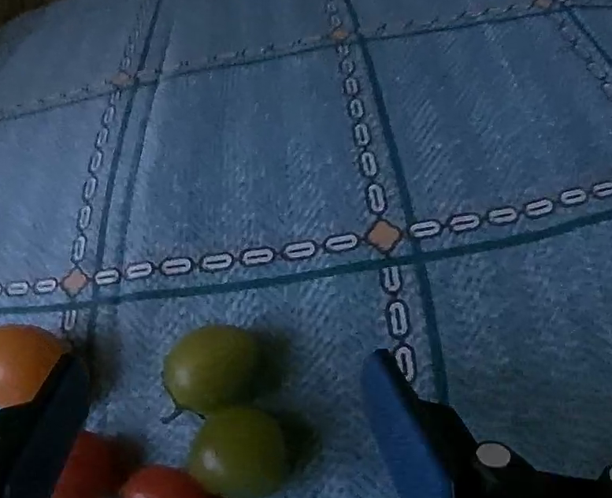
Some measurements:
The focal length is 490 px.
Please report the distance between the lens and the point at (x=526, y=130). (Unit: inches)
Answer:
8 in.
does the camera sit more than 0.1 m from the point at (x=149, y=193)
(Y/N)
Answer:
Y.
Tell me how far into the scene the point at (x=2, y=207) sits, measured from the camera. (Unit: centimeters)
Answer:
21 cm.
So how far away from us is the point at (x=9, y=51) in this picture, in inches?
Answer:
12 in.
